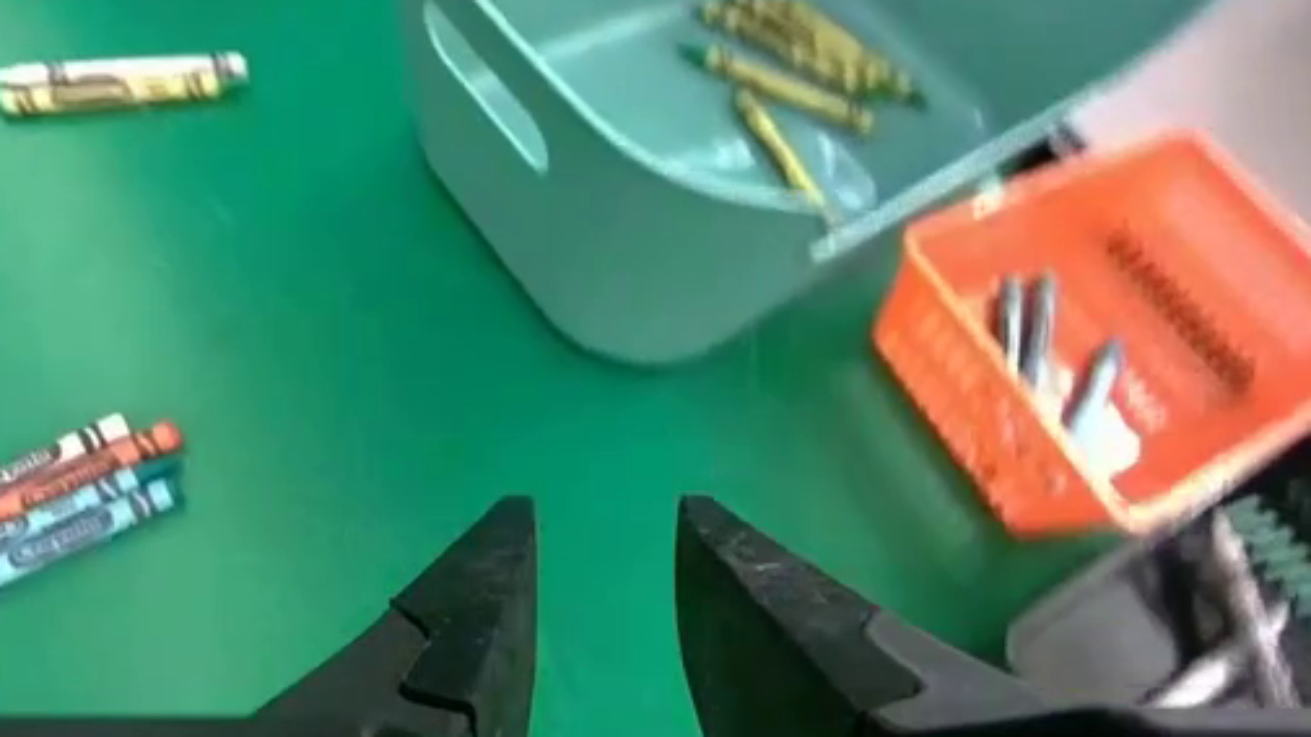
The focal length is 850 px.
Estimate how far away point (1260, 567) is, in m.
0.294
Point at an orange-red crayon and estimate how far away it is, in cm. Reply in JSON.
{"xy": [151, 442], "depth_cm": 26.4}
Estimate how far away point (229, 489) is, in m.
0.266
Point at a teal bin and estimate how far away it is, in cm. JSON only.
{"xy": [603, 169], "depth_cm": 20.6}
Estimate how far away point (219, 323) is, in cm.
29.2
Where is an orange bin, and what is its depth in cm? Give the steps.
Pixel: (1198, 276)
Endpoints: (946, 443), (1281, 211)
Apparent size = sqrt((1281 - 946)^2 + (443 - 211)^2) = 407 px
Physical size ≈ 15.3 cm
Depth = focal length * physical size / apparent size = 850 * 15.3 / 407 = 32.0 cm
